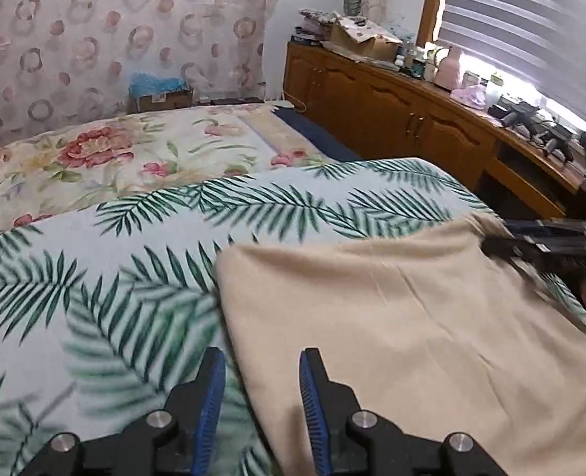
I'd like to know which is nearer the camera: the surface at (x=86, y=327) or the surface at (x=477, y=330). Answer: surface at (x=86, y=327)
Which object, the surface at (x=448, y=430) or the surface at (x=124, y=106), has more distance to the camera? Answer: surface at (x=124, y=106)
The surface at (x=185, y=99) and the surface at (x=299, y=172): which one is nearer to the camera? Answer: surface at (x=299, y=172)
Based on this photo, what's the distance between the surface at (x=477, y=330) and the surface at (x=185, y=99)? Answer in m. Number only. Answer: 1.775
